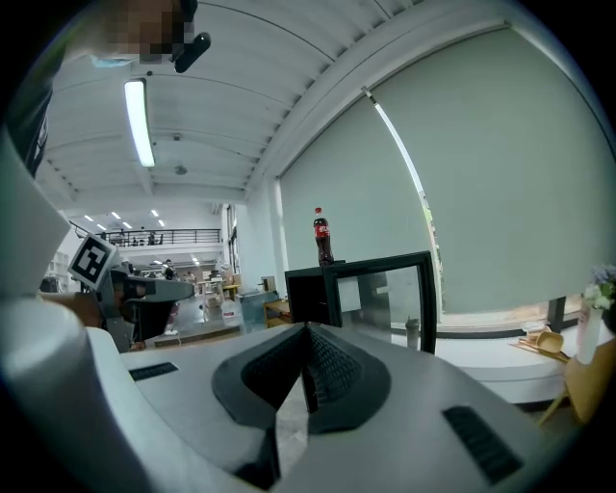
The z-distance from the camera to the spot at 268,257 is 7.3 feet.
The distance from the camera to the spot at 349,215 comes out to 4.3 feet.
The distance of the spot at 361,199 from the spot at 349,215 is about 0.6 feet.
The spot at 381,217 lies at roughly 3.5 feet from the camera.
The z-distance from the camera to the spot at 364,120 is 3.6 feet.
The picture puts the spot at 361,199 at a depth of 4.0 feet.
